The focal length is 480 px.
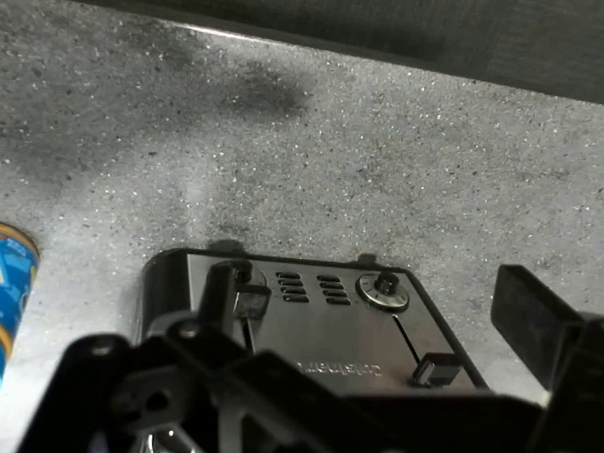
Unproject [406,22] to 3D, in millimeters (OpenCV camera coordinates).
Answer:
(235, -465, 1121)

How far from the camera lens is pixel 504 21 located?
117.4 cm

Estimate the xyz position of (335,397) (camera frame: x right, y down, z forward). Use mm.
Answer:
(6, 31, 87)

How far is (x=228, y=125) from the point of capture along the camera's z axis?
0.38 m

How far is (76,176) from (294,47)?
7.76 inches

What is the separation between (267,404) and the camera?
3.30 inches

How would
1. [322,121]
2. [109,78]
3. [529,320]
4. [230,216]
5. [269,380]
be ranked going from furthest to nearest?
[230,216] > [322,121] > [109,78] > [529,320] > [269,380]

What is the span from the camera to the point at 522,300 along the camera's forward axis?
0.15 meters

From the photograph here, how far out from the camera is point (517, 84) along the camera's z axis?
1.438 ft

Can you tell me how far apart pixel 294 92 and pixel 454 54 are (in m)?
0.94

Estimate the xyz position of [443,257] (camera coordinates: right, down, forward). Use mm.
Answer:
(151, 34, 533)

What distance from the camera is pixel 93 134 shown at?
1.177ft

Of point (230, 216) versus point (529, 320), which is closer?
point (529, 320)

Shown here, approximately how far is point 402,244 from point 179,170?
0.24 meters

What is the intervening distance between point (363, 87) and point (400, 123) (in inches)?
2.00

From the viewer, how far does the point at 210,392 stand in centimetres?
9.8

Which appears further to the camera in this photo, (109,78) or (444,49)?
(444,49)

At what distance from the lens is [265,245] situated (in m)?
0.46

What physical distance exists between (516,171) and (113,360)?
46.5cm

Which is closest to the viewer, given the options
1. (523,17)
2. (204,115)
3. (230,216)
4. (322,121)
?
(204,115)

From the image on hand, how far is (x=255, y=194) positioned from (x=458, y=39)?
94.8cm

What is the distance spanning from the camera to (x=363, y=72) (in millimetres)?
385

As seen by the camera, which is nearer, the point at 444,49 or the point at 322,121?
the point at 322,121
